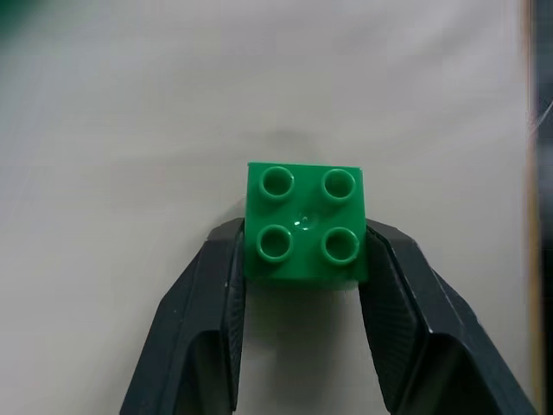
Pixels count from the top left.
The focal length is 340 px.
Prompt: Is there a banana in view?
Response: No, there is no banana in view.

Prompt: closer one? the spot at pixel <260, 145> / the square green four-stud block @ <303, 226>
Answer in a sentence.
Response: Between the square green four-stud block @ <303, 226> and the spot at pixel <260, 145>, the nearer to the camera turns out to be the square green four-stud block @ <303, 226>.

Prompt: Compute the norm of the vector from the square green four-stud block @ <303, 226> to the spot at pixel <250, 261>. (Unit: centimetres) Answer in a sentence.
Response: Going straight from the square green four-stud block @ <303, 226> to the spot at pixel <250, 261> covers 1.7 cm.

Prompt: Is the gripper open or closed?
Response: The gripper is closed on a green block, with its fingers held apart by it.

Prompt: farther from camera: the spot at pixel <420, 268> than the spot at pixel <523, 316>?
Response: No

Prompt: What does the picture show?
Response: A black two-finger gripper holds a green four-stud toy block above a plain whitish surface.

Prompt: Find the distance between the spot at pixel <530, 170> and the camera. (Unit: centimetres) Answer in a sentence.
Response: Seen from the camera, the spot at pixel <530, 170> lies at a depth of 12.8 cm.

